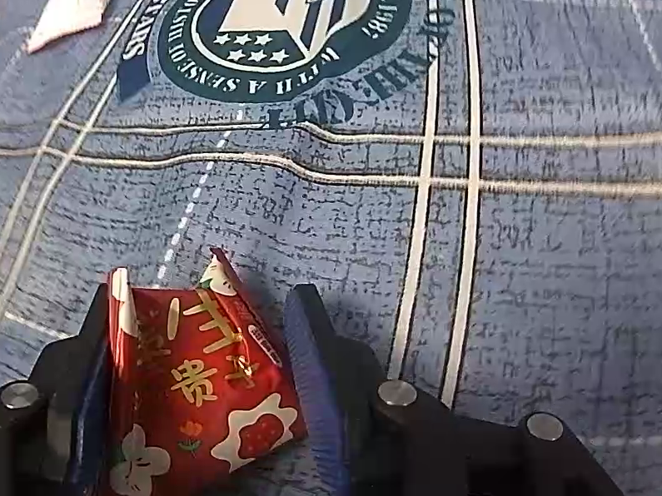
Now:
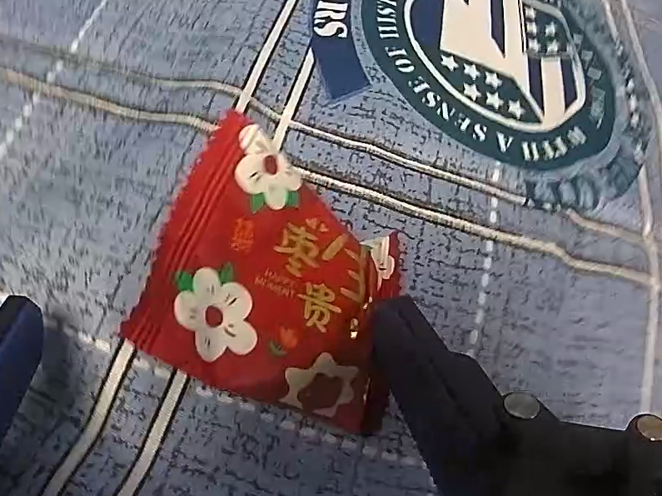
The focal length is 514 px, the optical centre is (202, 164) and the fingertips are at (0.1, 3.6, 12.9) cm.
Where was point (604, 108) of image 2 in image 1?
[392, 19]
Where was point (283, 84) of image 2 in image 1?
[89, 106]
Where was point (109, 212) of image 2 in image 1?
out of view
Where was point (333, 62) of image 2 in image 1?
[129, 76]
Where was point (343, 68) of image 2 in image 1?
[135, 77]
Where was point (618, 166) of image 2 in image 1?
[396, 67]
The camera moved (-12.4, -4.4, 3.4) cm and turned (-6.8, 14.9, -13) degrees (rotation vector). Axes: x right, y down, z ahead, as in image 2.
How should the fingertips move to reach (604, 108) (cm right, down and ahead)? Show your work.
Match in image 1: (392, 19)
Lens distortion: too large to triangulate
Estimated depth ≈ 15.9 cm
Right of the camera ≈ 16.2 cm
Down from the camera ≈ -2.3 cm
Offset = (right, down, depth) − fingertips = (16.2, -2.3, 15.9) − (0.1, 3.6, 12.9) = (16.1, -5.9, 3.0) cm
Between the fingers? no
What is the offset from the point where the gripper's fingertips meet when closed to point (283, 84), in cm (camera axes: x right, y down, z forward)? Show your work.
Match in image 1: (89, 106)
Lens distortion: small
With the camera's turn undone = (89, 106) rotated by (6.8, -14.9, 13) degrees = (-41, -9)
Disparity in x = -41 − 283 = -324 px
Pixels from centre = -41 − 202 = -243 px
Depth = (focal length × move right − pixels from centre × move ahead) / disparity = (514 × (-12.4) − (-243) × 3.4) / (-324) = (-6373.6 − (-826.2)) / (-324) = -5547.4 / (-324) = 17.1 cm
Right of the camera = (x − centre x) × depth / focal length = (283 − 202) × 17.1 / 514 = 2.7 cm
Down from the camera = (y − centre y) × depth / focal length = (84 − 164) × 17.1 / 514 = -2.7 cm
Offset = (right, down, depth) − fingertips = (2.7, -2.7, 17.1) − (0.1, 3.6, 12.9) = (2.6, -6.3, 4.2) cm
Between the fingers? no
